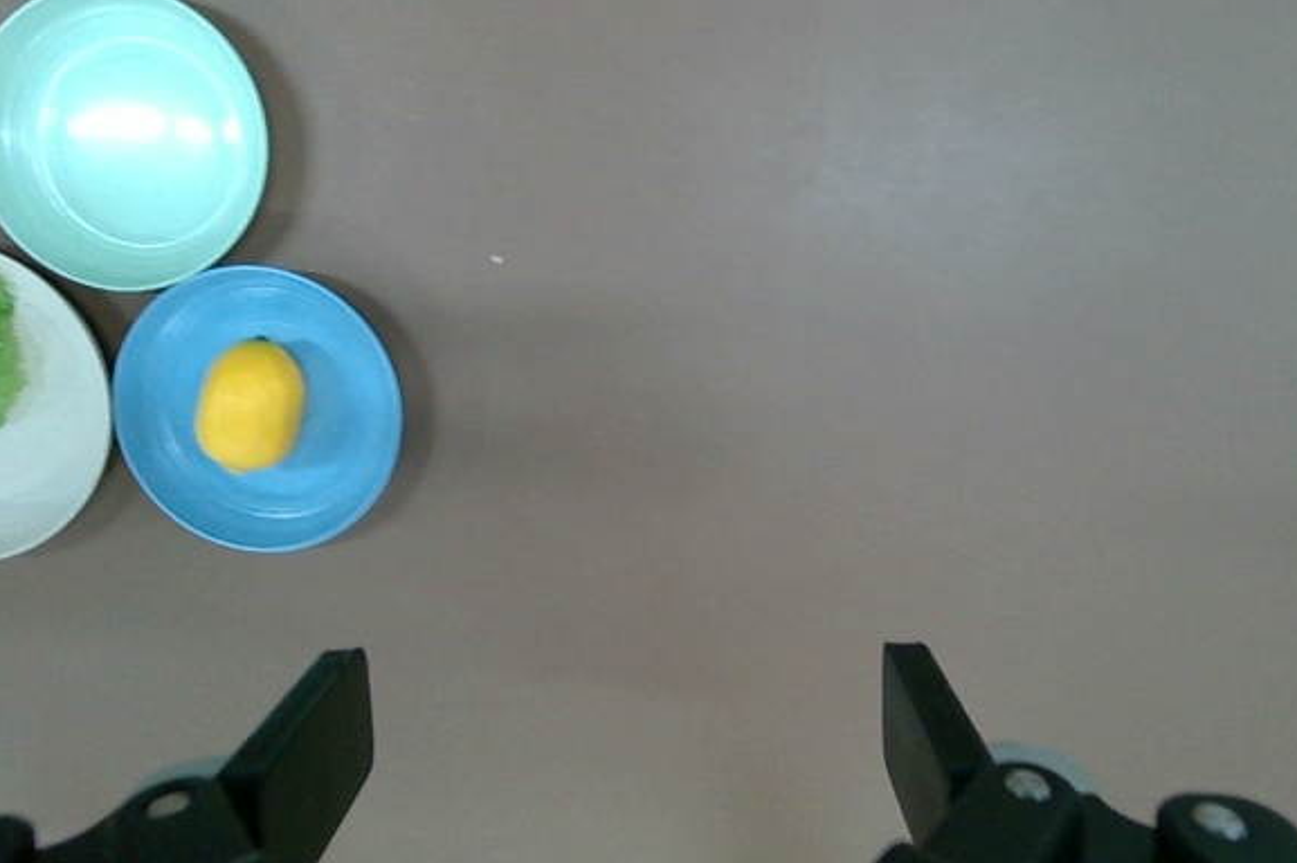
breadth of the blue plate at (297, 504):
7.7in
